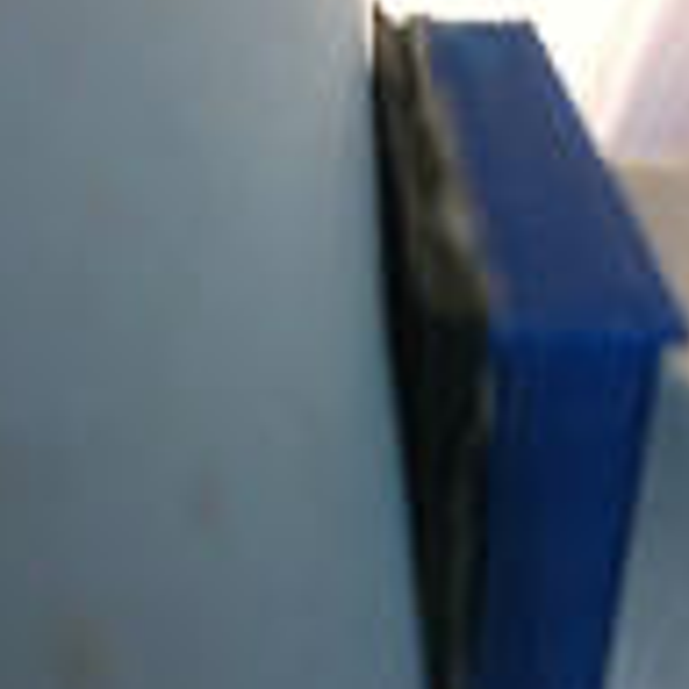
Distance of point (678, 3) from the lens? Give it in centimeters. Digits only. 47.3
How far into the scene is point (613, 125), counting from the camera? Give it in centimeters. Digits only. 48.6
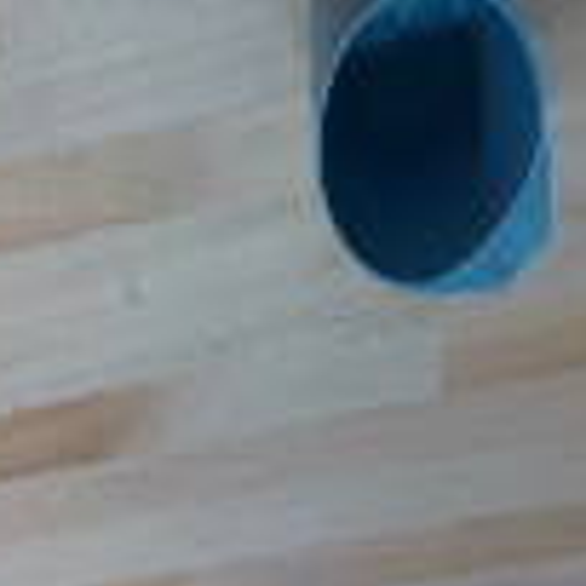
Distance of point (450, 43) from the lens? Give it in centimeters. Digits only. 32.7
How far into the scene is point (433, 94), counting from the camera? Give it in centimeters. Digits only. 33.4
